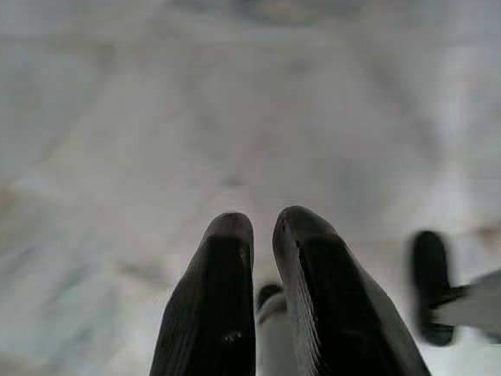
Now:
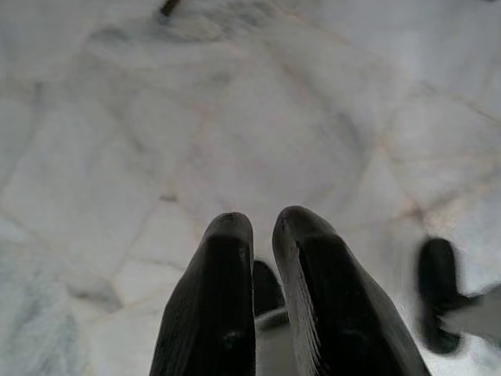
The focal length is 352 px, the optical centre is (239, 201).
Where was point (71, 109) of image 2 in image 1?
[135, 75]
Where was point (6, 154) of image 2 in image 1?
[61, 113]
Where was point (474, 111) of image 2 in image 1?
out of view
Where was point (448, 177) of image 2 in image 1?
out of view
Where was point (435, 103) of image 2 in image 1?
out of view
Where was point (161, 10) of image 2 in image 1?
out of view
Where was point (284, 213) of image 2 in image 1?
on the gripper
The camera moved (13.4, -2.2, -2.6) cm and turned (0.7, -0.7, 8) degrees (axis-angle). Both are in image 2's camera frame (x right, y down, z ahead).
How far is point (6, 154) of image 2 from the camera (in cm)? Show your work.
In image 1: (61, 113)
Lens distortion: small
With the camera's turn undone = (61, 113) rotated by (-0.7, 0.7, -8) degrees = (57, 143)
Shift in x = 57 - 6 = 51 px
Pixels from centre = 57 - 239 = -182 px
Depth = (focal length × move right - pixels from centre × move ahead) / shift = (352 × 13.4 - (-182) × (-2.6)) / 51 = (4716.8 - 473.2) / 51 = 4243.6 / 51 = 83.2 cm
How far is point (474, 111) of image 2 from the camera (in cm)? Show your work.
In image 1: out of view, so can't triangulate
Estimated depth ≈ 64.5 cm
